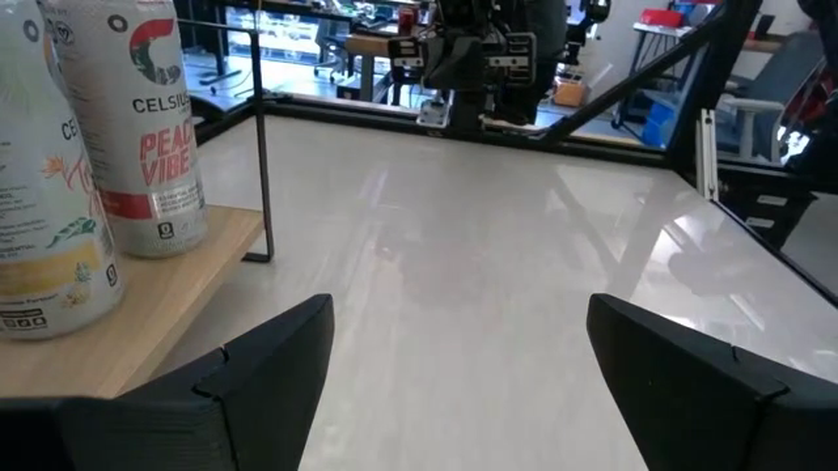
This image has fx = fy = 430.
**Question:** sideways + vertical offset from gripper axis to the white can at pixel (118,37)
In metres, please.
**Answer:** Left 0.159 meters / up 0.078 meters.

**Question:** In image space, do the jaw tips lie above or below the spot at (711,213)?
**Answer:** Below.

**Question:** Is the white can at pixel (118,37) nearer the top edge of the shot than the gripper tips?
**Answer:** Yes.

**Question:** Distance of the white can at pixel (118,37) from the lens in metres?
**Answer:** 0.205 meters.

